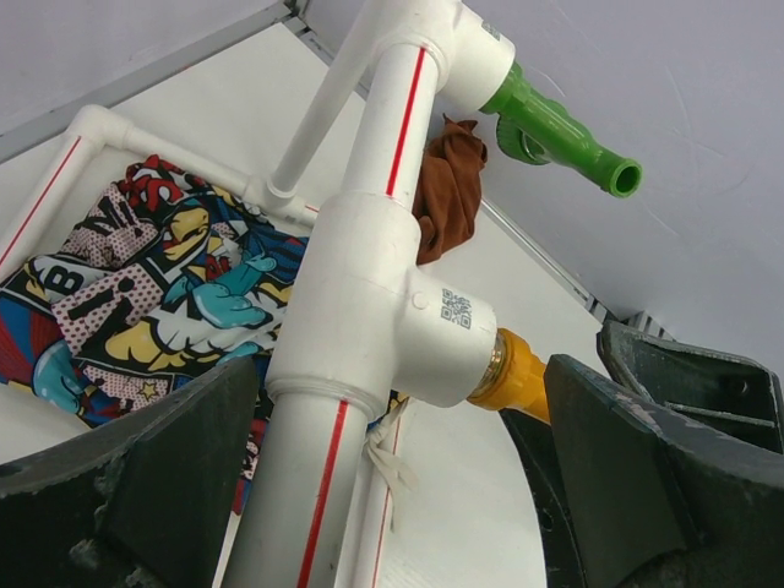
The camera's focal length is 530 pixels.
How far are the tips of the gripper jaws from the spout at (540,135)? Use a full sentence. Measured at the fingertips, my distance to the spout at (540,135) is 163 millimetres.
